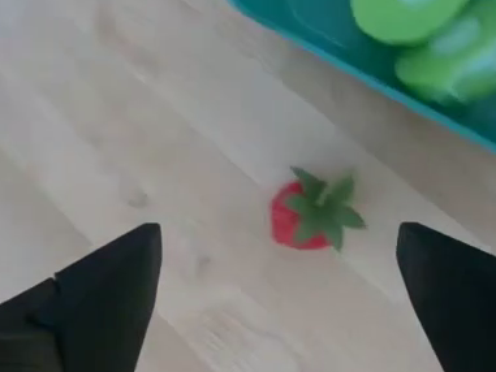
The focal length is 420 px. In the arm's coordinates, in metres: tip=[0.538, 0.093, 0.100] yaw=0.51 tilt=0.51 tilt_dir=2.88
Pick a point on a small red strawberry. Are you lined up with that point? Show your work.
Small red strawberry: pixel (311, 212)
Going straight down, the gripper lands at: (331, 219)
Error right in the picture ≈ -0.007 m
Error up in the picture ≈ 0.003 m
Picture right, in the arm's axes = (cos(yaw), sin(yaw)) = (cos(0.51), sin(0.51)) = (0.873, 0.488)
Picture up, in the arm's axes = (-sin(yaw), cos(yaw)) = (-0.488, 0.873)
Move = error right · picture right + error up · picture up = -0.007 · (0.873, 0.488) + 0.003 · (-0.488, 0.873) = (-0.008, -0.001) m
New position = tip + move = (0.538, 0.093) + (-0.008, -0.001) = (0.530, 0.092) m
Distance to move = √((-0.008)² + (-0.001)²) = 0.008 m
Lined up (within 0.02 m)? 0.008 < 0.02, so yes
